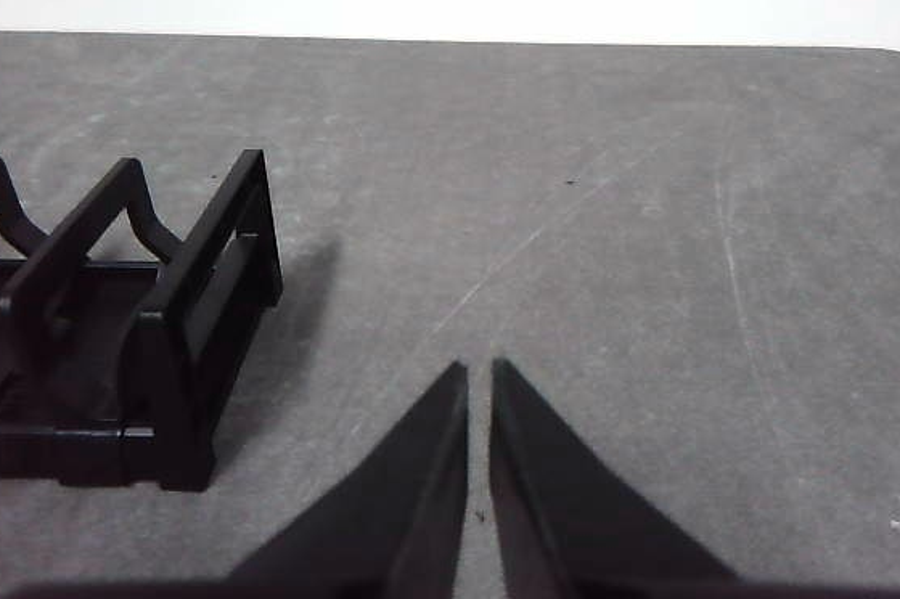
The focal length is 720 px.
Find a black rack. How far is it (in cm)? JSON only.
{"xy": [95, 346], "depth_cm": 31.0}
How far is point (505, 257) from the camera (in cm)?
38.9
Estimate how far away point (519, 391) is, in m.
0.11
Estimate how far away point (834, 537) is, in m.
0.25
